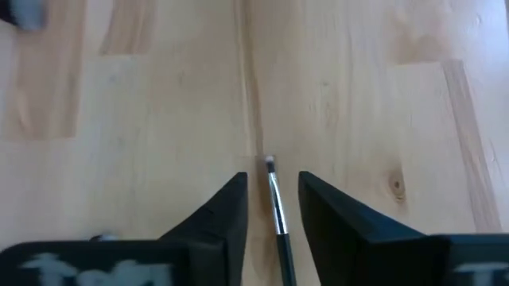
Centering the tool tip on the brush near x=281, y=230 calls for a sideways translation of 4 mm to the right.
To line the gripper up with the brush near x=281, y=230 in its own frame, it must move 32 mm down.
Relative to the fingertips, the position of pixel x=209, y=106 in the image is higher.
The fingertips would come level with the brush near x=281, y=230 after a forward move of 9 mm.
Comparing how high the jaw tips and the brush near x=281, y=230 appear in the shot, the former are higher.
